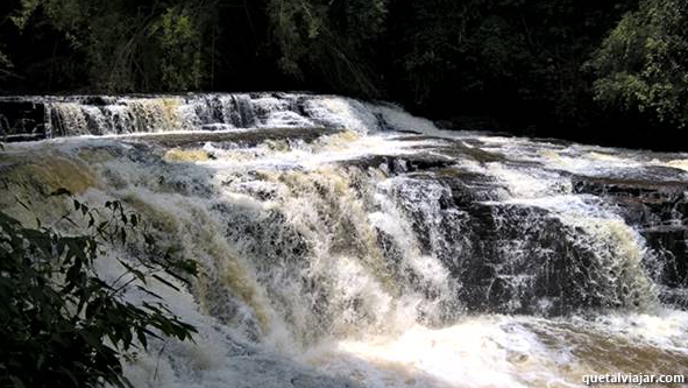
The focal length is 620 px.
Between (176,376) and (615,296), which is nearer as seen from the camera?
(176,376)

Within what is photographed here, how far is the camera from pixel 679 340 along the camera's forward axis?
17.7ft

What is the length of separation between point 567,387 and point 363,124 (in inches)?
270

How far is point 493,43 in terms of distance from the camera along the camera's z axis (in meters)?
13.0

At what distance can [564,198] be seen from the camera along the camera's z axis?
6.69 metres

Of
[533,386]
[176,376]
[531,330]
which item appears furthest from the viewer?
[531,330]

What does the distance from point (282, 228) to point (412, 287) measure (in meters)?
1.41

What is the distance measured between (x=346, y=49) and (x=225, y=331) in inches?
385

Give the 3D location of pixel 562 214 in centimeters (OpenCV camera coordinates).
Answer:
(223, 21, 629)

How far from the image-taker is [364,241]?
20.0 feet

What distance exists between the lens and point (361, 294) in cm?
568

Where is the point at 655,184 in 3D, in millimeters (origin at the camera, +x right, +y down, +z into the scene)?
(3480, -104, 6880)

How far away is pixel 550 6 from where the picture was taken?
43.4 ft

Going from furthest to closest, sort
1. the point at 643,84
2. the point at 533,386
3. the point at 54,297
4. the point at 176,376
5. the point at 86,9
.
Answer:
the point at 86,9 > the point at 643,84 > the point at 533,386 > the point at 176,376 > the point at 54,297

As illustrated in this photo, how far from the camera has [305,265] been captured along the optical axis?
562 cm

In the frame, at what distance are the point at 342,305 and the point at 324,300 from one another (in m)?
0.18

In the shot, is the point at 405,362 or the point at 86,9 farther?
the point at 86,9

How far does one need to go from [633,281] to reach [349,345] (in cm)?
306

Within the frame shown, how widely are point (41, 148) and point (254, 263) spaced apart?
2096 millimetres

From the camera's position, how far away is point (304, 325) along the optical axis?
5.27 m

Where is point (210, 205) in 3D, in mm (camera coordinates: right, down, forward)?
(-1180, 103, 5439)

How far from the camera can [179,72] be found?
1165cm
